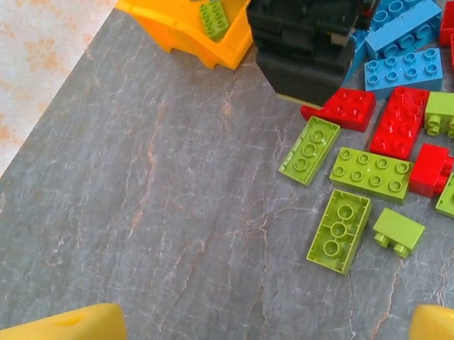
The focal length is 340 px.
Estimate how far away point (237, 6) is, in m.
0.445
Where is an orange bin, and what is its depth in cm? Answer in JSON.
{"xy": [158, 18], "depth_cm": 37.7}
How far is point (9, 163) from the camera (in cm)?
56.5
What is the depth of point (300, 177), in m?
0.323
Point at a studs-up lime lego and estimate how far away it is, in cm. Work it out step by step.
Location: (373, 174)
Opposite edges: (335, 163), (408, 184)
Size in the image = sqrt((408 - 335)^2 + (184 - 163)^2) = 76 px
Physical size ≈ 6.2 cm
Depth = focal length * physical size / size in the image = 340 * 6.2 / 76 = 27.7 cm
